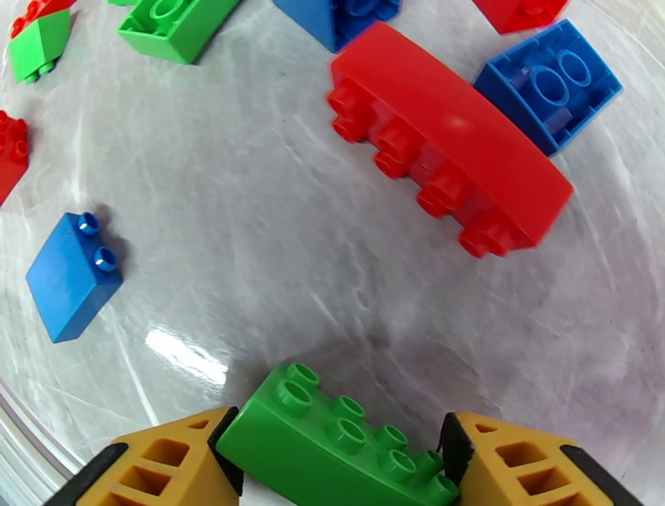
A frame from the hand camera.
Suppose someone pokes the green brick at [171, 30] so it slides right in the picture; does it go toward the centre or away from the centre of the frame?

Toward the centre

Sweeping the gripper from the image's left edge toward its right edge, which object does it meet first, the green brick at [171, 30] or the red block at [437, 134]?

The green brick

If the camera pans steadily, which direction, left or right, keeps the red block at [437, 134] in view the longest?

Right

Scanning upward from the bottom edge of the image, which of the green brick at [171, 30] or the red block at [437, 134] do you hit first?

The red block

